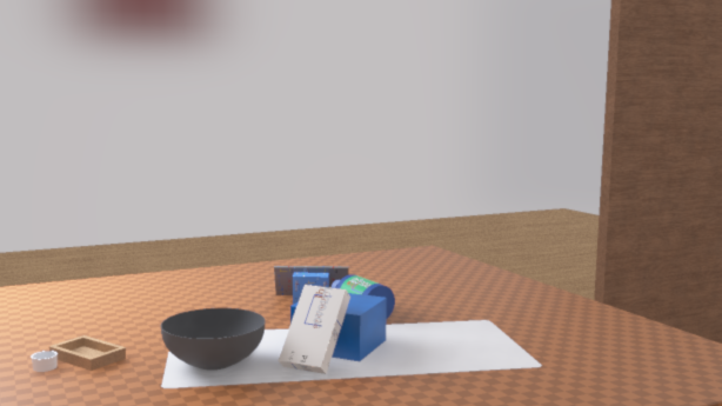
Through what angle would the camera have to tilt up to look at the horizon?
8°

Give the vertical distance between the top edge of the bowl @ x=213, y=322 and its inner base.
0.061 m

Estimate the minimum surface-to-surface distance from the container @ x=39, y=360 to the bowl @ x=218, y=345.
0.156 m

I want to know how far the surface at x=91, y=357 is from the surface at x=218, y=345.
0.205 m

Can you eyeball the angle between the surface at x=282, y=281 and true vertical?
28°

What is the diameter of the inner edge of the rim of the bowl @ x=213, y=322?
0.150 m

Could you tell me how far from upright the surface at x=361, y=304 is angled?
90°

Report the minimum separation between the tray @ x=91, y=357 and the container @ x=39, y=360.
0.013 m

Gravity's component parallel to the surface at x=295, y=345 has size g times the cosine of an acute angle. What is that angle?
43°

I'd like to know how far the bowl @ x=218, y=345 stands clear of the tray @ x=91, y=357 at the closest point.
0.071 m

